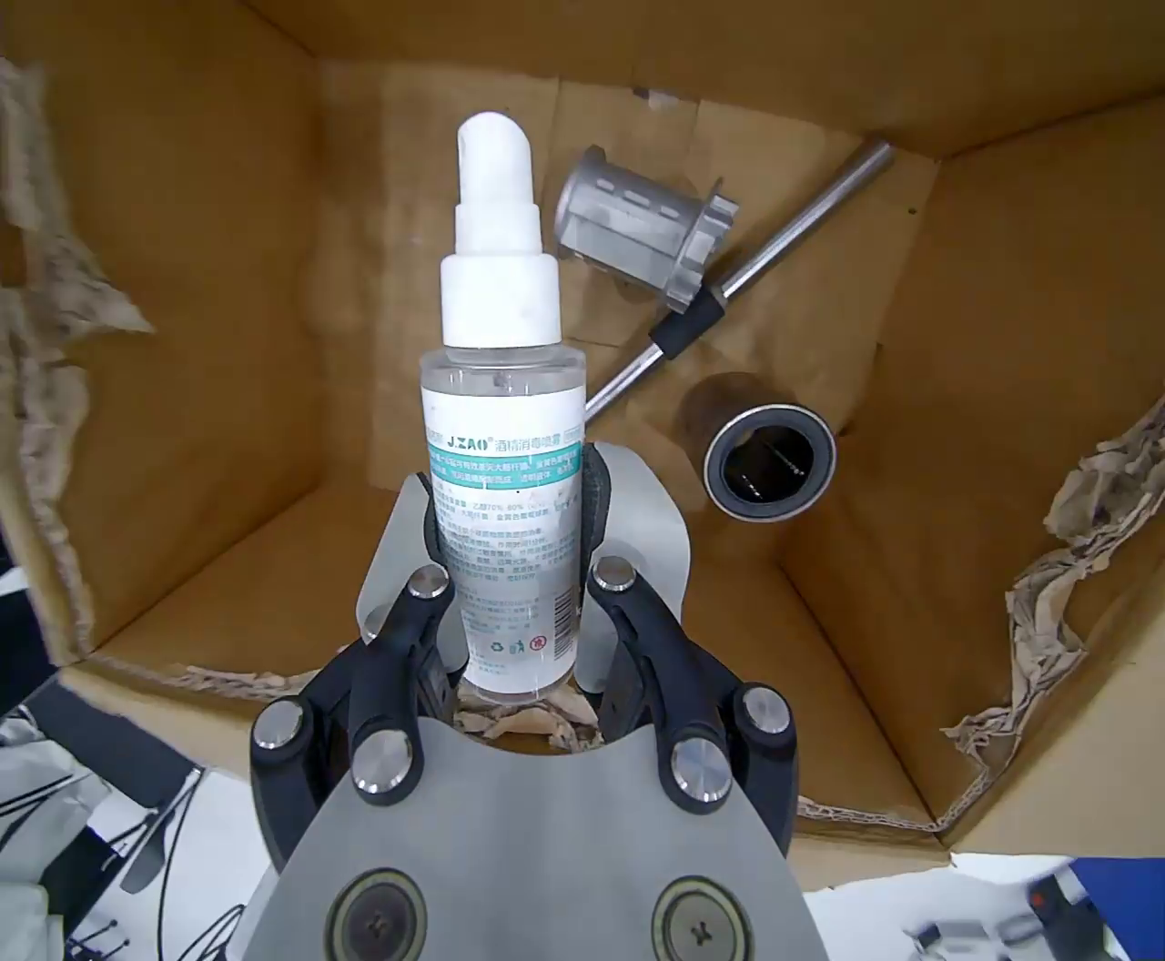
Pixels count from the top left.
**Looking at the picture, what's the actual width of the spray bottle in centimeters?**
3.6 cm

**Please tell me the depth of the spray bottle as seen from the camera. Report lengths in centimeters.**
9.1 cm

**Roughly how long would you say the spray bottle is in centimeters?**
14.3 cm

